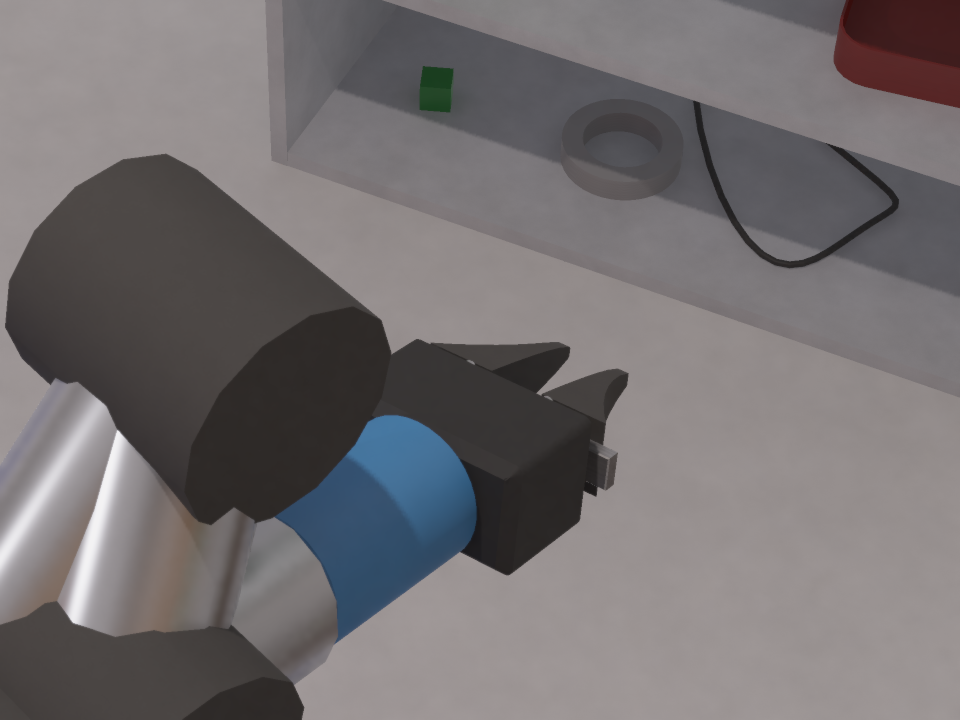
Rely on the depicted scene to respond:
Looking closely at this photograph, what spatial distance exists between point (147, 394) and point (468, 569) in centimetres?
134.8

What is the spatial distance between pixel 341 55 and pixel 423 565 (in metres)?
1.611

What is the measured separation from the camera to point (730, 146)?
2.352 metres

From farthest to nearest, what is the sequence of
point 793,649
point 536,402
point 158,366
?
point 793,649
point 536,402
point 158,366

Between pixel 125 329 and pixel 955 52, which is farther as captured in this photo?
pixel 955 52

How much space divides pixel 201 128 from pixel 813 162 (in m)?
0.590

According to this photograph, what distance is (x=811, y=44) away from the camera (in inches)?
82.22

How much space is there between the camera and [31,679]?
70.2cm

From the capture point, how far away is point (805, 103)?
203.7cm

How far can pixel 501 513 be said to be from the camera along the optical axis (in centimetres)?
82.2

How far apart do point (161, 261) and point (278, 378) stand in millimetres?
47

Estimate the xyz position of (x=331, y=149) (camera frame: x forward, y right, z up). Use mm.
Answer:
(2330, -141, 200)

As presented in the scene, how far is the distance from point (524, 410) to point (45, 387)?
1.353 meters

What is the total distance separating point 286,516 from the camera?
77.3cm

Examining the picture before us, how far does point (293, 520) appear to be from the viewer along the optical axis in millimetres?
772

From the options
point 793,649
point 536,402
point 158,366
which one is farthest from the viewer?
point 793,649

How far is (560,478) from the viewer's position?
839 mm

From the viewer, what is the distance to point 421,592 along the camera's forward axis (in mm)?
2003

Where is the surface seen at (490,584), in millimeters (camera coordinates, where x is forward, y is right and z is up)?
(2011, 9, -184)

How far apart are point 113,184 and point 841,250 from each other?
161.1 cm

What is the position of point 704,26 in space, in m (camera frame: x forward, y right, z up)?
(2.100, 0.192, 0.286)

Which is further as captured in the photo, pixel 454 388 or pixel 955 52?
pixel 955 52

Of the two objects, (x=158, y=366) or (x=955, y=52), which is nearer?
(x=158, y=366)
